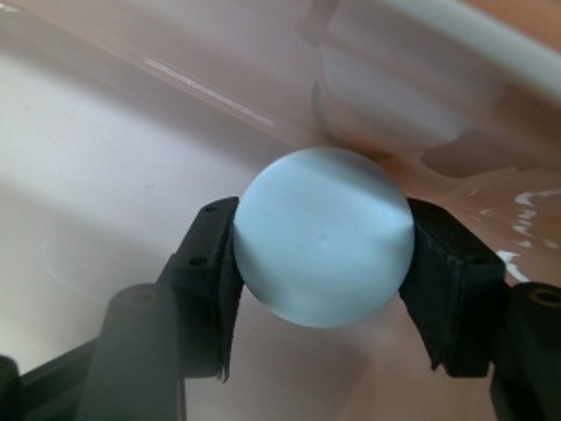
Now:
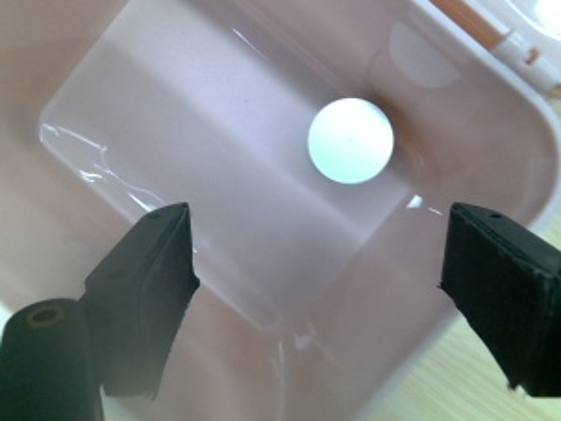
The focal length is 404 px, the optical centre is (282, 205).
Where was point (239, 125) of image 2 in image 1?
[148, 224]
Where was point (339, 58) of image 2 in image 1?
[272, 89]
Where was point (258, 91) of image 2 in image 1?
[163, 168]
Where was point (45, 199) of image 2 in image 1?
out of view
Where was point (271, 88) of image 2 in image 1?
[180, 158]
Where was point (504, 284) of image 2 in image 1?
on the gripper
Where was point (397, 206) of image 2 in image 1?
hidden
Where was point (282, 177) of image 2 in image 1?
hidden
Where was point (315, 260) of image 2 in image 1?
[310, 390]
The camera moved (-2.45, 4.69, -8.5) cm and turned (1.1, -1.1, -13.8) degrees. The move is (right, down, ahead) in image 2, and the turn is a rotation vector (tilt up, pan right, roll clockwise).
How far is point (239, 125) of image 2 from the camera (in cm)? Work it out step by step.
In image 1: (148, 224)
Lens distortion: small
Without the rotation = (148, 224) rotated by (-1.1, 1.1, 13.8) degrees = (155, 200)
Disparity in x = 155 − 239 = -84 px
Pixels from centre = 155 − 282 = -127 px
Depth = (focal length × move right − pixels from centre × move ahead) / disparity = (404 × (-2.45) − (-127) × (-8.5)) / (-84) = (-989.8 − 1079.5) / (-84) = -2069.3 / (-84) = 24.6 cm
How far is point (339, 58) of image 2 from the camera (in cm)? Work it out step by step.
In image 1: (272, 89)
Lens distortion: small
Without the rotation = (272, 89) rotated by (-1.1, 1.1, 13.8) degrees = (307, 99)
Disparity in y = 99 − 58 = 41 px
Pixels from centre = 99 − 205 = -106 px
Depth = (focal length × move down − pixels from centre × move ahead) / disparity = (404 × 4.69 − (-106) × (-8.5)) / 41 = (1894.76 − 901) / 41 = 993.76 / 41 = 24.2 cm
